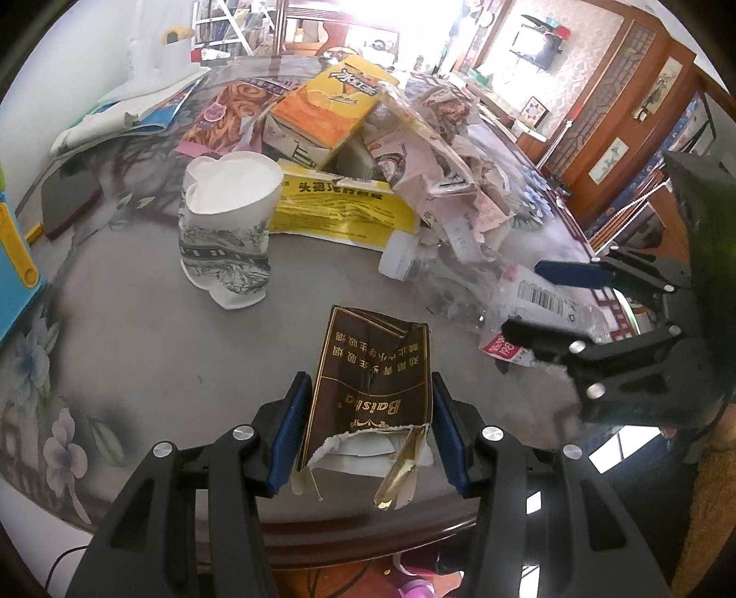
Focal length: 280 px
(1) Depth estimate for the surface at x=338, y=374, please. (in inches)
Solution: 4.3 in from the camera.
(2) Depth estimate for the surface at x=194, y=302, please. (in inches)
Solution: 6.1 in from the camera.
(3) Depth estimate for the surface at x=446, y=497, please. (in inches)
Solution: 5.3 in from the camera.
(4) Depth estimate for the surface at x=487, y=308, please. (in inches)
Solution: 6.1 in from the camera.
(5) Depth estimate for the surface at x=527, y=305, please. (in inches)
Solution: 5.7 in from the camera.
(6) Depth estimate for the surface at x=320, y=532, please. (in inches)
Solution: 4.4 in from the camera.
